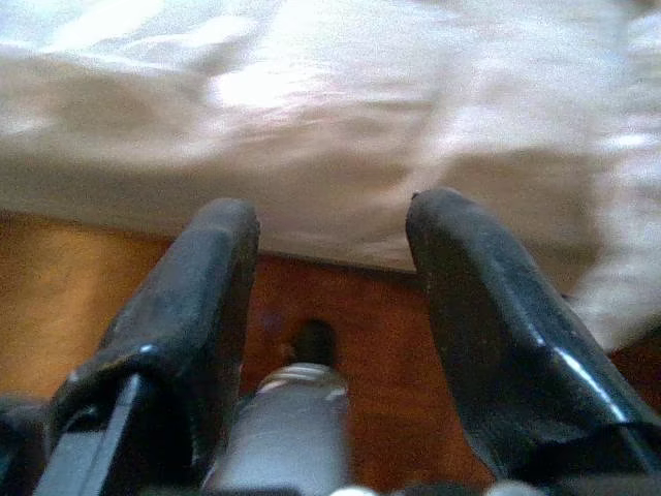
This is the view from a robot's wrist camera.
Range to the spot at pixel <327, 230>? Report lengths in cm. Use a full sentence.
Along the camera's viewing axis, the spot at pixel <327, 230> is 31.4 cm out.
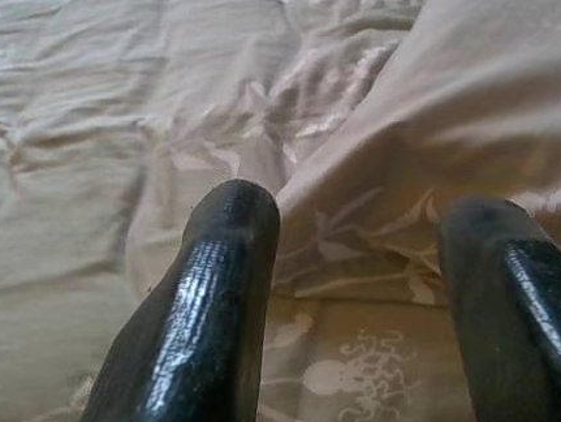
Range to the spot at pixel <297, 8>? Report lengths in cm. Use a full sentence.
Along the camera's viewing axis, the spot at pixel <297, 8> is 54.9 cm out.
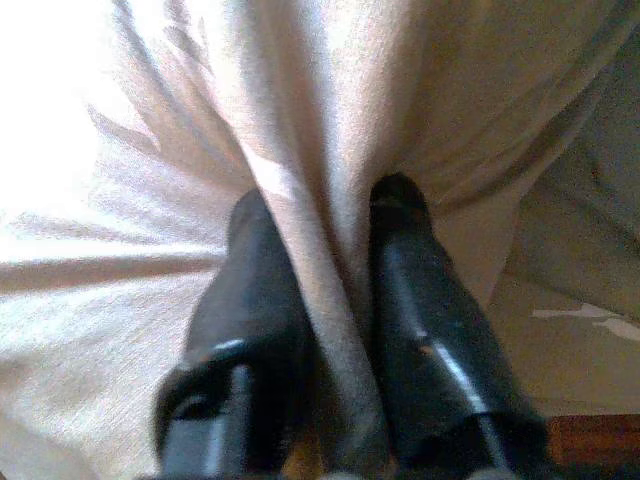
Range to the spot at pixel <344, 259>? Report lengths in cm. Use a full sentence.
Along the camera's viewing axis, the spot at pixel <344, 259> is 6.2 cm out.
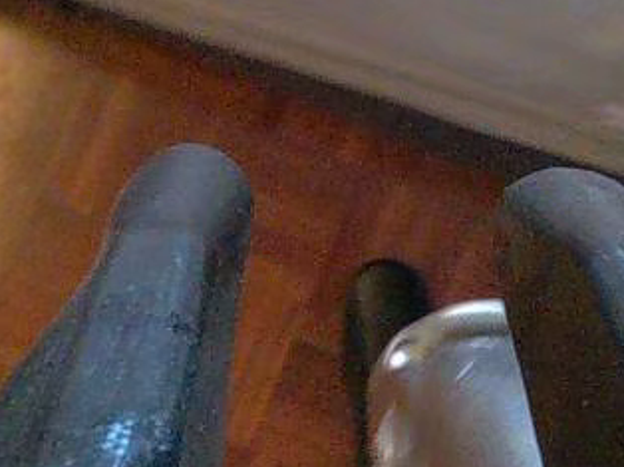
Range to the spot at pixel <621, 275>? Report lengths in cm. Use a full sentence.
Along the camera's viewing axis, the spot at pixel <621, 275> is 7.2 cm out.
